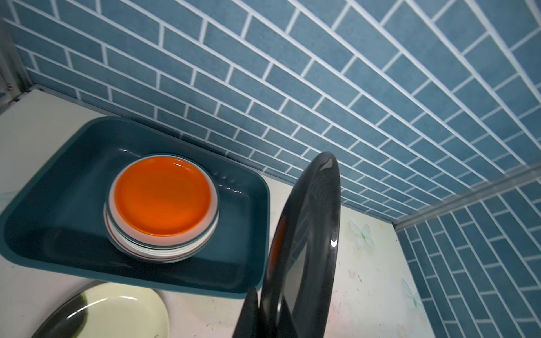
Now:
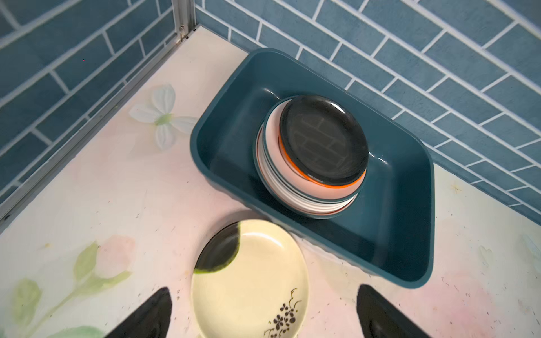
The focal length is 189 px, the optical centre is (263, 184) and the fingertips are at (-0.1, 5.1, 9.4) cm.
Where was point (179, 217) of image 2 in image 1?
out of view
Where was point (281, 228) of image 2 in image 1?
[134, 285]
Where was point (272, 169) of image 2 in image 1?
[119, 230]
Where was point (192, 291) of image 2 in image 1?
out of view
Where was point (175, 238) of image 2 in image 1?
out of view
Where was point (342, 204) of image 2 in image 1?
[199, 241]
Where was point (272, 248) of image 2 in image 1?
[129, 305]
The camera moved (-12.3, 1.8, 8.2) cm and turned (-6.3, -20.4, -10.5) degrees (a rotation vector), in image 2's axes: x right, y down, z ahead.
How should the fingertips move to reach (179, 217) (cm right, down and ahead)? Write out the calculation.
In image 1: out of view, so can't triangulate
Depth by eye ≈ 26.0 cm
Right of the camera ≈ -11.5 cm
Down from the camera ≈ 4.1 cm
From the fingertips = (right, down, depth) − fingertips = (-11.5, 4.1, 26.0) − (-0.1, 5.1, 9.4) = (-11.4, -1.0, 16.6) cm
Is that point where the fingertips would close? no
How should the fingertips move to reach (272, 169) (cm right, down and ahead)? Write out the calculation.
In image 1: (119, 230)
Lens distortion: small
Corrected for the turn = (119, 230) rotated by (6.3, 20.4, 10.5) degrees = (204, 186)
Parallax in x = 204 − 272 = -68 px
Pixels from centre = 204 − 263 = -59 px
Depth = (focal length × move right − pixels from centre × move ahead) / parallax = (189 × (-12.3) − (-59) × 8.2) / (-68) = (-2324.7 − (-483.8)) / (-68) = -1840.9 / (-68) = 27.1 cm
Right of the camera ≈ 1.4 cm
Down from the camera ≈ -1.9 cm
From the fingertips = (right, down, depth) − fingertips = (1.4, -1.9, 27.1) − (-0.1, 5.1, 9.4) = (1.5, -7.0, 17.7) cm
Is that point where the fingertips would close? no
